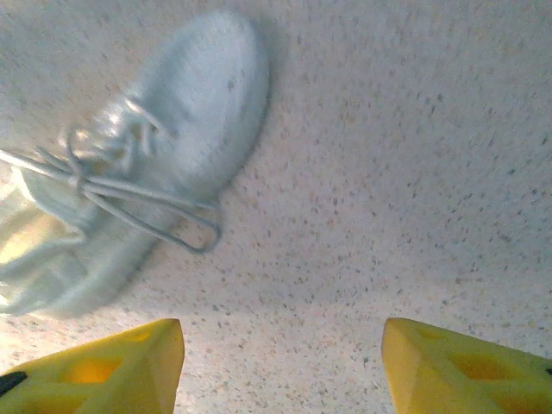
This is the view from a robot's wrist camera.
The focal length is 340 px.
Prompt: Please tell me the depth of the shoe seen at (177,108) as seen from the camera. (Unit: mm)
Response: 222 mm

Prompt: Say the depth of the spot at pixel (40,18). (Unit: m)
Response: 0.259 m

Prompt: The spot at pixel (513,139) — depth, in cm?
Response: 23.5 cm

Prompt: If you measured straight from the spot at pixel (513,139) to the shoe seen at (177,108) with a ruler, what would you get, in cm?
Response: 23.4 cm

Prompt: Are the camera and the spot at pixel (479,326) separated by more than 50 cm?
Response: no

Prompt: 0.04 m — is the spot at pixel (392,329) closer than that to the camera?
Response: no

